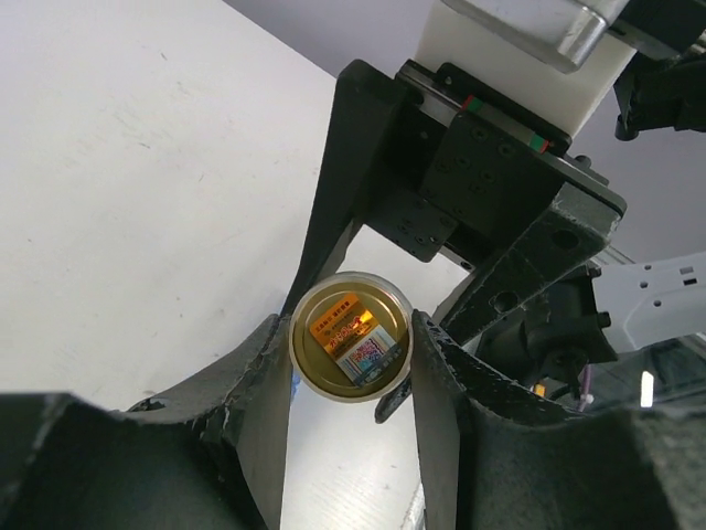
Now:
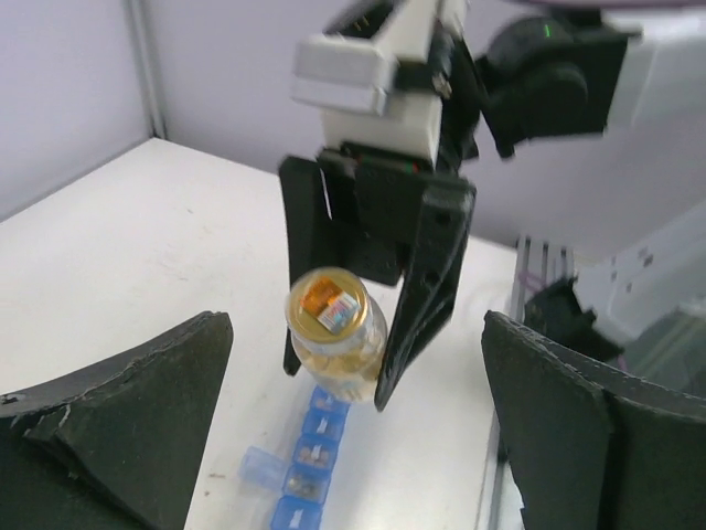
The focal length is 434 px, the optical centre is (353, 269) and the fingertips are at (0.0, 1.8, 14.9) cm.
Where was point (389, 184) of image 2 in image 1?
[499, 157]
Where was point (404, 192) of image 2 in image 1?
[514, 174]
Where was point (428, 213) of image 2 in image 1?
[548, 222]
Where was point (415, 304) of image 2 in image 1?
[470, 323]
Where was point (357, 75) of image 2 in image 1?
out of view
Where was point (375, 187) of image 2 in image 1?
[474, 151]
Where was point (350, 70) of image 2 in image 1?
out of view
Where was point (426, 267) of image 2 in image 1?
[505, 286]
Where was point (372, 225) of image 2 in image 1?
[437, 193]
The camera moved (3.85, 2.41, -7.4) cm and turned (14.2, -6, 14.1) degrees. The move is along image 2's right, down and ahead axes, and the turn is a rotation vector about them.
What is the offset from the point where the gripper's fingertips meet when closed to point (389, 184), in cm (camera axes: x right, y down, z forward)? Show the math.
Same point in image 1: (499, 157)
Lens distortion: small
With the camera's turn undone = (499, 157) rotated by (-14.2, 6, -14.1) degrees = (525, 227)
Parallax in x = 525 − 389 = 136 px
Pixels from centre = 525 − 353 = 172 px
Depth = (focal length × move right − pixels from centre × move ahead) / parallax = (434 × 3.85 − 172 × (-7.4)) / 136 = (1670.9 − (-1272.8)) / 136 = 2943.7 / 136 = 21.6 cm
Right of the camera = (x − centre x) × depth / focal length = (389 − 353) × 21.6 / 434 = 1.8 cm
Down from the camera = (y − centre y) × depth / focal length = (184 − 269) × 21.6 / 434 = -4.2 cm
Offset = (right, down, depth) − fingertips = (1.8, -4.2, 21.6) − (0.0, 1.8, 14.9) = (1.8, -6.0, 6.7) cm
Would the fingertips close on that exact spot? no
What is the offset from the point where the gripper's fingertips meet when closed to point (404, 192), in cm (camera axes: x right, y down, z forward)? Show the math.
Same point in image 1: (514, 174)
Lens distortion: small
With the camera's turn undone = (514, 174) rotated by (-14.2, 6, -14.1) degrees = (545, 238)
Parallax in x = 545 − 404 = 141 px
Pixels from centre = 545 − 353 = 192 px
Depth = (focal length × move right − pixels from centre × move ahead) / parallax = (434 × 3.85 − 192 × (-7.4)) / 141 = (1670.9 − (-1420.8)) / 141 = 3091.7 / 141 = 21.9 cm
Right of the camera = (x − centre x) × depth / focal length = (404 − 353) × 21.9 / 434 = 2.6 cm
Down from the camera = (y − centre y) × depth / focal length = (192 − 269) × 21.9 / 434 = -3.9 cm
Offset = (right, down, depth) − fingertips = (2.6, -3.9, 21.9) − (0.0, 1.8, 14.9) = (2.6, -5.7, 7.0) cm
Would the fingertips close on that exact spot? no
